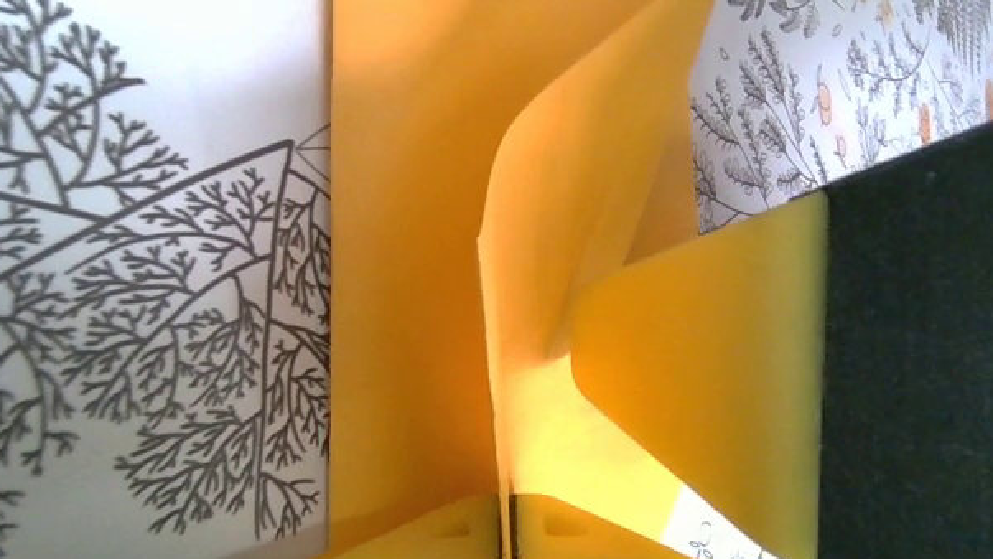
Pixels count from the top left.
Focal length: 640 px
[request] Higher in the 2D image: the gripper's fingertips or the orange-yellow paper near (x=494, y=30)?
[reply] The orange-yellow paper near (x=494, y=30).
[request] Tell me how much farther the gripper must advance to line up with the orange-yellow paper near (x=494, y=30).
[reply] 0.038 m.
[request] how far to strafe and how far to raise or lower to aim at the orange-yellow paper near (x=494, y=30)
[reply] 0.002 m to the left, then 0.065 m up.
